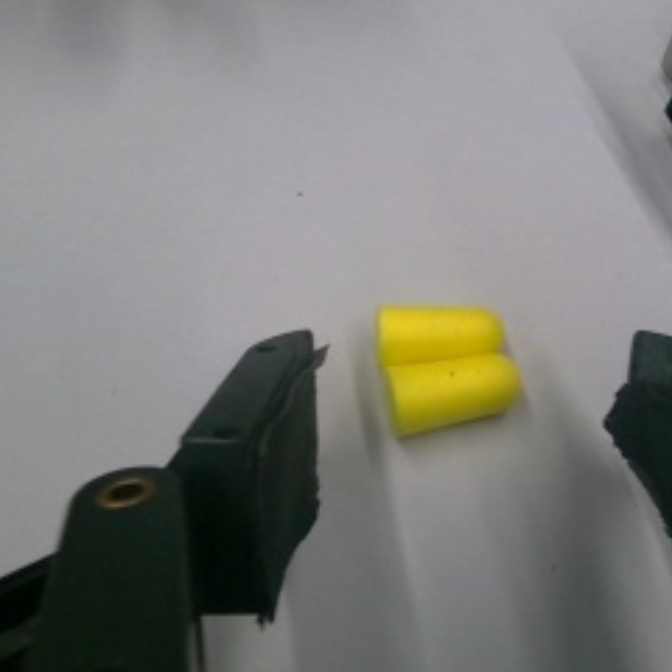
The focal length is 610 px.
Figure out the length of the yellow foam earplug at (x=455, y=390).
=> about 24 mm
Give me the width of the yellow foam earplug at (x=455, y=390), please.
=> about 11 mm
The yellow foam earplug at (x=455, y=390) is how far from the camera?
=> about 106 mm
